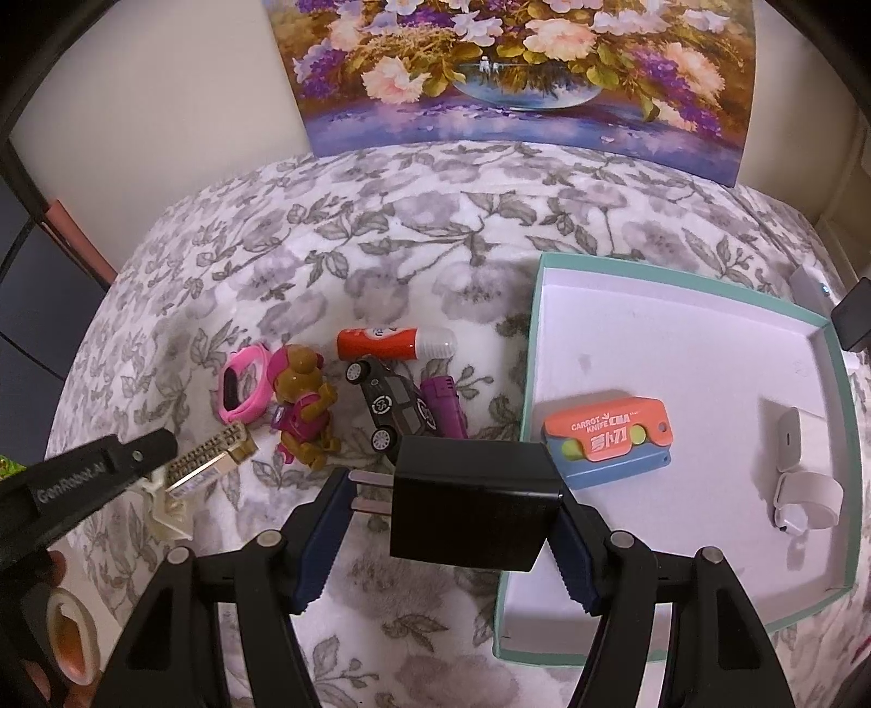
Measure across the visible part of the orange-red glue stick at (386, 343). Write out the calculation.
True size ≈ 7.5 cm
Opposite edges: (337, 344), (455, 342)
Size in pixels = √((455 - 337)² + (344 - 342)²) = 118 px
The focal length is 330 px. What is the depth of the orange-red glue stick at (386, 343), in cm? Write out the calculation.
Depth = focal length · true size / size in pixels = 330 · 7.5 / 118 = 21.0 cm
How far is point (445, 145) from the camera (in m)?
0.34
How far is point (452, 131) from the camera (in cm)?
33.2
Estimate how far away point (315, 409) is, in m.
0.18
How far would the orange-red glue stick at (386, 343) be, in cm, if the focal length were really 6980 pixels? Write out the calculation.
Depth = focal length · true size / size in pixels = 6980 · 7.5 / 118 = 443.6 cm
